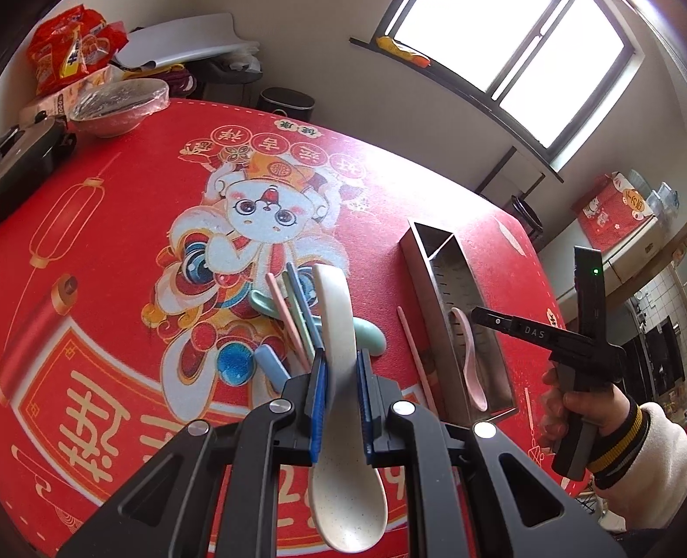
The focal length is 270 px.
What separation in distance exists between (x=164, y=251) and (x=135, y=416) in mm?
169

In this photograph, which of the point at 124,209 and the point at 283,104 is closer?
the point at 124,209

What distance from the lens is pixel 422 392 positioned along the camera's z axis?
265 mm

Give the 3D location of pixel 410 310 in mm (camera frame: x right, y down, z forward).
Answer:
(82, 38, 323)

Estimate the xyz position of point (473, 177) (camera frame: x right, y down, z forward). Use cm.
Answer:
(77.0, -60.3, 138.0)

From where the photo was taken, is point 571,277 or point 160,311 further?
point 571,277

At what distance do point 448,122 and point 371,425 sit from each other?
56.30 inches

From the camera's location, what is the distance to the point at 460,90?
0.97m

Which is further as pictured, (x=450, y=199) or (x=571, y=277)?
(x=571, y=277)

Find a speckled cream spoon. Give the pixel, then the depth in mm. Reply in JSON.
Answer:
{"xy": [338, 433], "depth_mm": 102}

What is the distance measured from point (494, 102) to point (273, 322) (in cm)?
159.6

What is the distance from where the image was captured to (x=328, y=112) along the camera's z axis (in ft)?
3.58

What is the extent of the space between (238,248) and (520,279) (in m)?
0.56

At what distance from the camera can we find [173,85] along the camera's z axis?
1.621 ft

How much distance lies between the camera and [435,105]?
1.04 m

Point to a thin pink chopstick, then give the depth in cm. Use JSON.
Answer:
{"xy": [415, 350], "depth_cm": 28.6}

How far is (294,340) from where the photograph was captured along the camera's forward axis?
0.23 metres

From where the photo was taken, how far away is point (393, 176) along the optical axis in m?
0.51

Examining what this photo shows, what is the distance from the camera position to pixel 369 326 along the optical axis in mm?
265
